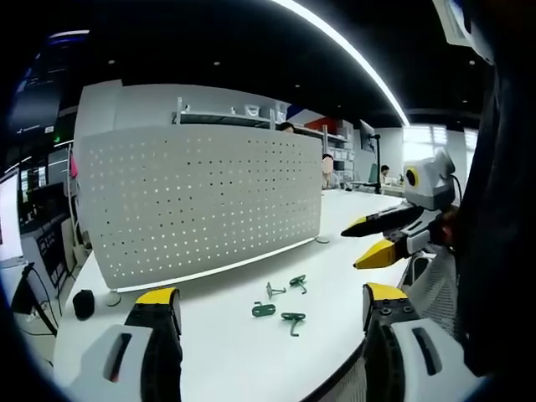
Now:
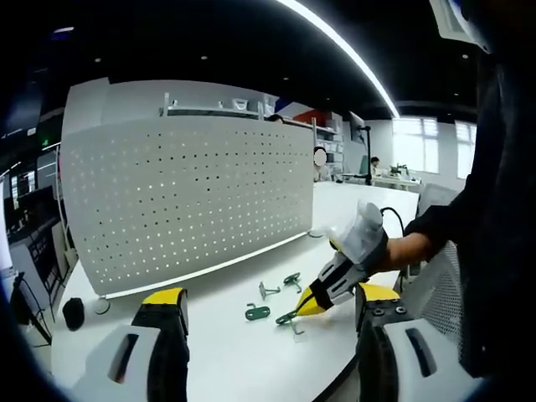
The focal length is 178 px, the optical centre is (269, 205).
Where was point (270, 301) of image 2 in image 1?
[276, 300]
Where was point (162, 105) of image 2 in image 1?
[174, 110]
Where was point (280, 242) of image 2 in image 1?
[288, 246]
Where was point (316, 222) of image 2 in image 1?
[323, 228]
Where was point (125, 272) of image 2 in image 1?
[138, 268]
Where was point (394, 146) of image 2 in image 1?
[404, 154]
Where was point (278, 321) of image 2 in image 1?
[283, 315]
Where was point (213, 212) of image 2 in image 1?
[225, 215]
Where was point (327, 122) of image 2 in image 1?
[338, 130]
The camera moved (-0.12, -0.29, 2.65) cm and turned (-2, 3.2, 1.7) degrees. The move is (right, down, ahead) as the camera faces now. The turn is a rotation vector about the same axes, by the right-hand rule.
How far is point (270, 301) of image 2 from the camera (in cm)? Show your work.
Same point in image 1: (276, 300)
Lens distortion: too large to triangulate
Estimated depth ≈ 31.7 cm
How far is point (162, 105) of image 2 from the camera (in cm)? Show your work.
Same point in image 1: (174, 110)
Lens distortion: too large to triangulate
Estimated depth ≈ 211.0 cm
